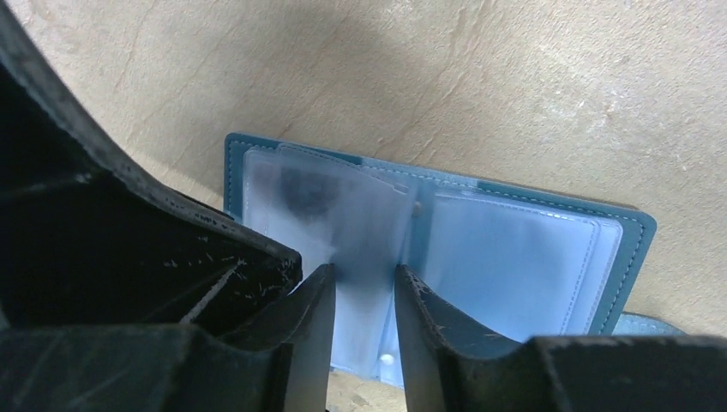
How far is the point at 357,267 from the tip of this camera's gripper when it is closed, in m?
0.005

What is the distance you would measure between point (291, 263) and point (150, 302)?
0.155 ft

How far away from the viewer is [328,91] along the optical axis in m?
0.136

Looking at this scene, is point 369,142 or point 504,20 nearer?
point 504,20

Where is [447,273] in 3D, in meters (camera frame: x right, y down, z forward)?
(0.029, 0.023, 0.141)

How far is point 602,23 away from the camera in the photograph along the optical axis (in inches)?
4.34

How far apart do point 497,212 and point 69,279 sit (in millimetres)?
119

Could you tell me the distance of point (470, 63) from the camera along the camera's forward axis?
0.122 meters

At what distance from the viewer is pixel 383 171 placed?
139 millimetres

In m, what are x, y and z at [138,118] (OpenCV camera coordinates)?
(-0.100, -0.040, 0.159)

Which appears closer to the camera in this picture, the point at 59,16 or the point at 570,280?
the point at 570,280

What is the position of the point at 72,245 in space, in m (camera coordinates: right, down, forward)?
(-0.050, 0.006, 0.061)

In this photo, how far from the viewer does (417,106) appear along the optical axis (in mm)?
131

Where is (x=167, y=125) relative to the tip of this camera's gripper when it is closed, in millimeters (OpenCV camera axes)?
(-84, -62, 9)

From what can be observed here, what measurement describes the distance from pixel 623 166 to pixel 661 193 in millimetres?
16

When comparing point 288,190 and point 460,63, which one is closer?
point 460,63

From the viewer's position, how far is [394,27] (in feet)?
0.407

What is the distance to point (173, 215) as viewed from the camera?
0.244 feet

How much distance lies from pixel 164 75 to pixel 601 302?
18.9cm

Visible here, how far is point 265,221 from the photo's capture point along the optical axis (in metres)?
0.153

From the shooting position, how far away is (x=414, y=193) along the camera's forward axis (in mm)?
137

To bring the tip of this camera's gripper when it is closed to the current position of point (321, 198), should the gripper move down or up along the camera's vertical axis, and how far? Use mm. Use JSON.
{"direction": "up", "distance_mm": 31}

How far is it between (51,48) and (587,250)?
0.230 m

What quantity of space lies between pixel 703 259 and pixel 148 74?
0.218 m

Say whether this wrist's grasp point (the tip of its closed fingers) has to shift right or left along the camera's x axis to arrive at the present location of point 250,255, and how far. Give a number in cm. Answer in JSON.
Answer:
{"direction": "left", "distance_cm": 3.1}
